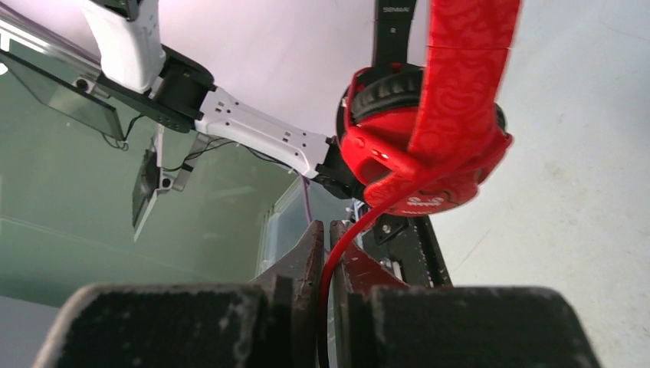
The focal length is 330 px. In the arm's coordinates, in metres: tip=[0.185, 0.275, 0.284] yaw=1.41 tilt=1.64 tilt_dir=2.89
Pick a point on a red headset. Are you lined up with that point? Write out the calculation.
Red headset: at (423, 119)
Where the gripper would land, going straight down: (607, 353)
Offset right in the image: about 0.059 m, ignoring height (the point only appears left of the landing spot because of the viewpoint)
Offset up in the image: about 0.016 m
Image right, in the arm's axes = (cos(yaw), sin(yaw)) = (cos(1.41), sin(1.41)) = (0.160, 0.987)
Image up, in the arm's axes = (-sin(yaw), cos(yaw)) = (-0.987, 0.160)
Move = offset right * image right + offset up * image up = 0.059 * (0.160, 0.987) + 0.016 * (-0.987, 0.160) = (-0.006, 0.061) m
Target = tip + move = (0.185, 0.275) + (-0.006, 0.061) = (0.179, 0.336) m
Distance to move = sqrt((-0.006)^2 + 0.061^2) = 0.061 m
Lined up (within 0.02 m)? 0.061 >= 0.02, so no
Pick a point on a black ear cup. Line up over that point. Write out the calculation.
Black ear cup: at (391, 93)
Where the gripper would land, going straight down: (607, 353)
Offset right in the image: about 0.051 m, ignoring height (the point only appears left of the landing spot because of the viewpoint)
Offset up in the image: about 0.045 m
Image right, in the arm's axes = (cos(yaw), sin(yaw)) = (cos(1.41), sin(1.41)) = (0.160, 0.987)
Image up, in the arm's axes = (-sin(yaw), cos(yaw)) = (-0.987, 0.160)
Move = offset right * image right + offset up * image up = 0.051 * (0.160, 0.987) + 0.045 * (-0.987, 0.160) = (-0.036, 0.058) m
Target = tip + move = (0.185, 0.275) + (-0.036, 0.058) = (0.149, 0.333) m
Distance to move = sqrt((-0.036)^2 + 0.058^2) = 0.068 m
Lined up to begin with (within 0.02 m)? 0.068 >= 0.02, so no
